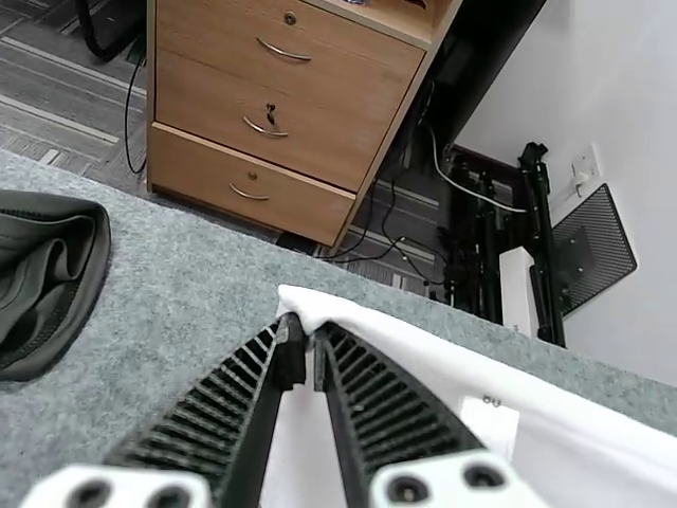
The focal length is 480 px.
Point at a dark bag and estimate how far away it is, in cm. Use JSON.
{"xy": [42, 275], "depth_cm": 25.4}
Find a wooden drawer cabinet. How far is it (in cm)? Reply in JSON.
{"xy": [264, 106], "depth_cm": 96.3}
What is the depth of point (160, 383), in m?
0.256
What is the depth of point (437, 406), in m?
0.093
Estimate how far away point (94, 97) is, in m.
1.315
